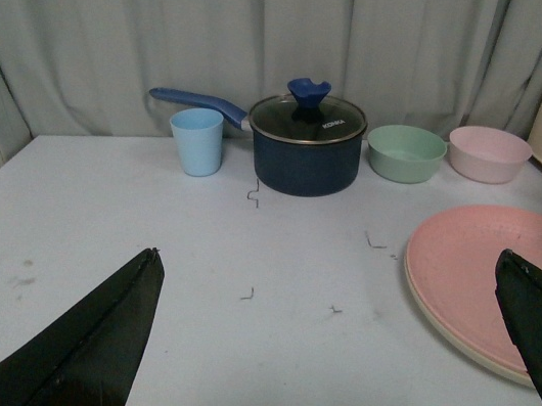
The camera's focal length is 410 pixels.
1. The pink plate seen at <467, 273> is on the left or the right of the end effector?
right
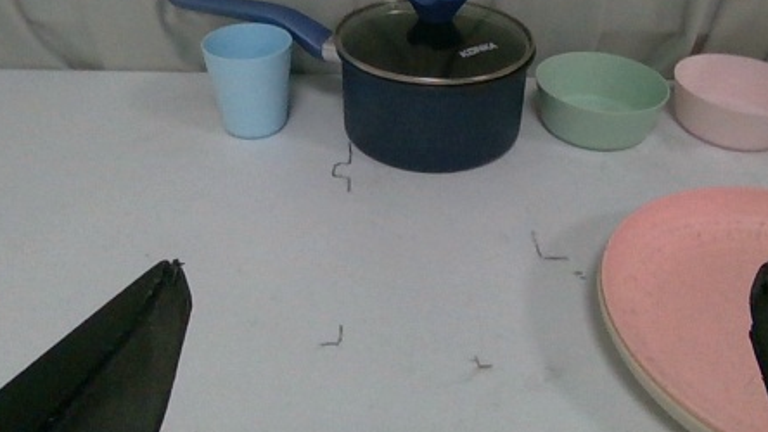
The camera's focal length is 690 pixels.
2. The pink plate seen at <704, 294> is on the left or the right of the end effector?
right
